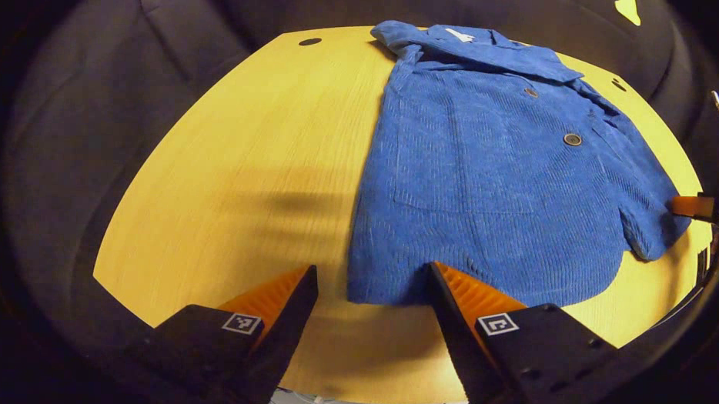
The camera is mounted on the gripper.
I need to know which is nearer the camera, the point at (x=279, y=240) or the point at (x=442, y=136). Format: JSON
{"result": "point at (x=279, y=240)"}
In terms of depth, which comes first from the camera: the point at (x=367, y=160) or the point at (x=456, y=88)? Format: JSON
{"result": "point at (x=367, y=160)"}
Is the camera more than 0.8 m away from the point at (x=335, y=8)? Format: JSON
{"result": false}
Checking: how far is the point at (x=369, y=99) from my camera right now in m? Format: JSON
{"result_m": 0.276}
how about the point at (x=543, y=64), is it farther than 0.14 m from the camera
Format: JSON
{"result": true}
